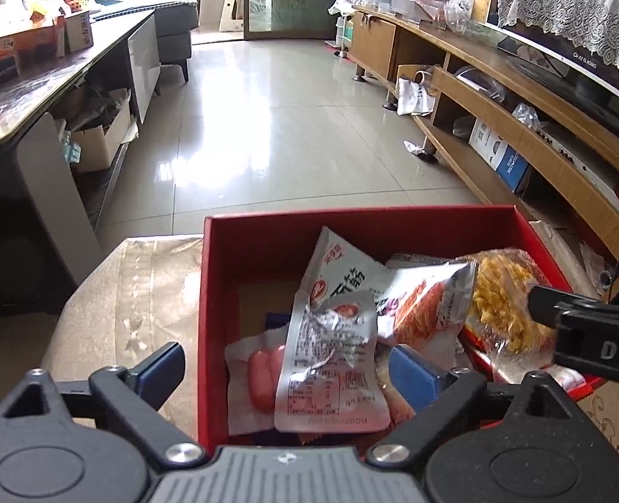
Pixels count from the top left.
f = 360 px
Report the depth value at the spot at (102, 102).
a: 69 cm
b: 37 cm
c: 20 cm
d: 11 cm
a
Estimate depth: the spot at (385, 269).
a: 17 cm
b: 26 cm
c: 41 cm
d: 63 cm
b
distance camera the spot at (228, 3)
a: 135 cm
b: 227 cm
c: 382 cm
b
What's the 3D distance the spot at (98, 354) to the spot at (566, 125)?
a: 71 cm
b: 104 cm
a
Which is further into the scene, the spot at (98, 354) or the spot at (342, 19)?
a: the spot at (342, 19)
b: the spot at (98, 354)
a
